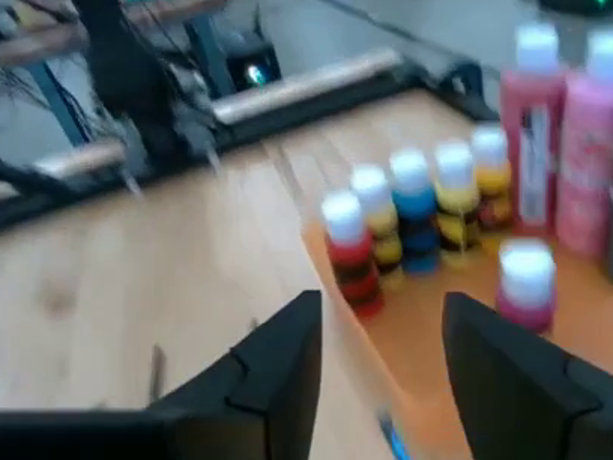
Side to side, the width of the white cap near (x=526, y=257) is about 0.026 m.
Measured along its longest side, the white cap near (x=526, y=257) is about 0.038 m.
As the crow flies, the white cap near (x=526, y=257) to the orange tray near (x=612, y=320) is 0.124 m.
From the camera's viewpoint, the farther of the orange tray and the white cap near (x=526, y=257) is the orange tray.
